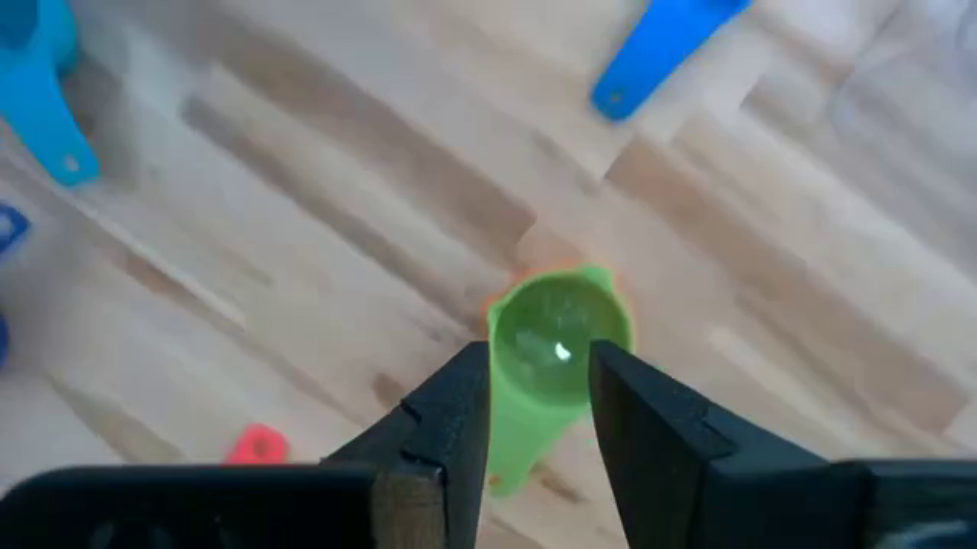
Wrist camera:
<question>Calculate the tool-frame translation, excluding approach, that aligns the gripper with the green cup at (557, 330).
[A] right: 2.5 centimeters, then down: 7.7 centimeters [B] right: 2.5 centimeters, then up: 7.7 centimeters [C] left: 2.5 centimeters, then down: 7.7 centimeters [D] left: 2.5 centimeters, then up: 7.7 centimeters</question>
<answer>[A] right: 2.5 centimeters, then down: 7.7 centimeters</answer>
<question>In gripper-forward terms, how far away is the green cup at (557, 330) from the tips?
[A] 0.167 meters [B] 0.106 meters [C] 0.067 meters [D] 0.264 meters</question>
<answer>[A] 0.167 meters</answer>
